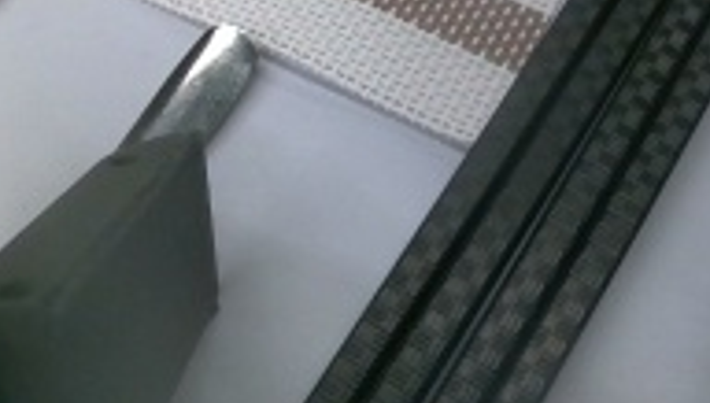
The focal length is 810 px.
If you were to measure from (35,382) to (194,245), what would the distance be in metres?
0.03

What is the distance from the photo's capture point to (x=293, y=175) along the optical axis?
11.1 cm

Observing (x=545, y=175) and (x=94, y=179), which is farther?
(x=545, y=175)

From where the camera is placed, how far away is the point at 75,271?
0.07m

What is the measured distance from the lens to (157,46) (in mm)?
122

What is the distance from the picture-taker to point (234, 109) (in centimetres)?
11.7

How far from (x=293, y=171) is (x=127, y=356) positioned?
0.144 feet

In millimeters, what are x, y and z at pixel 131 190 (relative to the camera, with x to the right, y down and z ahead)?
(-20, -1, 76)

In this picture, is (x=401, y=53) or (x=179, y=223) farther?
(x=401, y=53)

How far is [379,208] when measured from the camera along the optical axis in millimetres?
108

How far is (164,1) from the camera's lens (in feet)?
0.41

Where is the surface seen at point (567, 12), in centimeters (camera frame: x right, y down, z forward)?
(3.1, -2.7, 11.2)

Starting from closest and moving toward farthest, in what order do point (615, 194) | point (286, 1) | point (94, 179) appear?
point (94, 179) < point (615, 194) < point (286, 1)

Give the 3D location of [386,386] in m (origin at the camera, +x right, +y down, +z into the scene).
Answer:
(0.004, 0.021, 0.096)

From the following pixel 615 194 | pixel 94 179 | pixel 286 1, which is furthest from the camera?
pixel 286 1

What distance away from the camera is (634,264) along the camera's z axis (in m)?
0.10

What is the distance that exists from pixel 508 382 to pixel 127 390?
4.3 cm

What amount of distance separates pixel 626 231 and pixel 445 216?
0.075ft

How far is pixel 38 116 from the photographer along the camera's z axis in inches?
4.70

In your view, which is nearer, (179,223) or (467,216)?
(179,223)

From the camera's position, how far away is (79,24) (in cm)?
12.5

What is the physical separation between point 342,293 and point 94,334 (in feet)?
0.14
